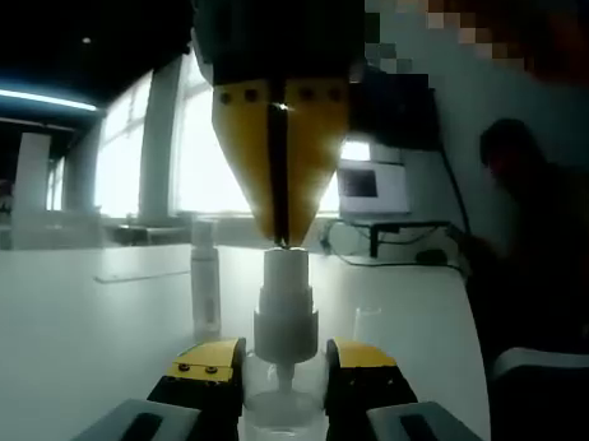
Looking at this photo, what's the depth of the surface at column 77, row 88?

2.422 meters.

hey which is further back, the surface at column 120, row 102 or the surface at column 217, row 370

I'd go with the surface at column 120, row 102.

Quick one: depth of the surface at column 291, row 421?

0.078 meters.

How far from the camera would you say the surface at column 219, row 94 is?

Approximately 0.085 meters.

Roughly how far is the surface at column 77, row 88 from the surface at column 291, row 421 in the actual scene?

Looks like 4.136 meters.

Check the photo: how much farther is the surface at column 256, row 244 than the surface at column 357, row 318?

The surface at column 256, row 244 is farther by 1.373 meters.

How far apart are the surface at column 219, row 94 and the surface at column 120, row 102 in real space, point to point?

Estimated: 3.986 meters.

